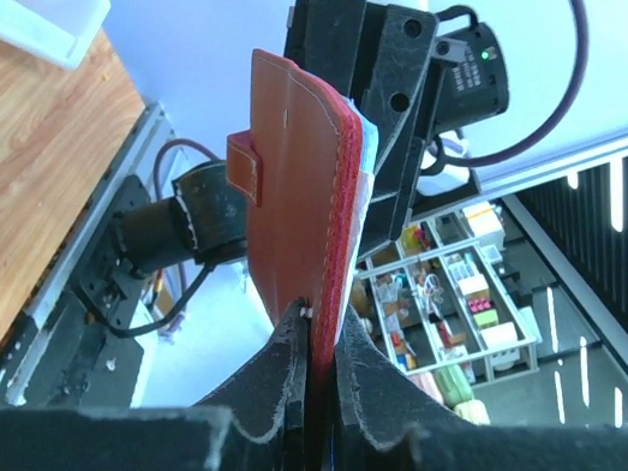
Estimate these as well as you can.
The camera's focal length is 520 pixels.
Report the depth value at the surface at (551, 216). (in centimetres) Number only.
480.6
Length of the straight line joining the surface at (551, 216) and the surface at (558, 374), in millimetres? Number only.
1452
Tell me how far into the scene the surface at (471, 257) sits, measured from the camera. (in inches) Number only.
195.1
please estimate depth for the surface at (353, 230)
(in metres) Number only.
0.102
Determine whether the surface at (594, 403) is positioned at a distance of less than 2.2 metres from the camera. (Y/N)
N
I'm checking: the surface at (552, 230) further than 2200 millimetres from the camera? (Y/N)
Y
